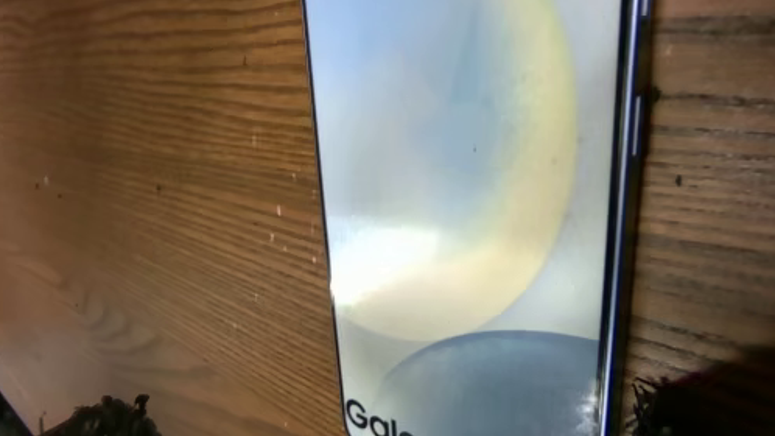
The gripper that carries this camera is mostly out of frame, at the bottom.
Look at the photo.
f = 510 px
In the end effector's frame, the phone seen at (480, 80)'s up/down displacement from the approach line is 6.0 cm up.
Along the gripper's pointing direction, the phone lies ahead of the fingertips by 2.3 cm.
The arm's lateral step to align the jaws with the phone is 1.5 cm right.
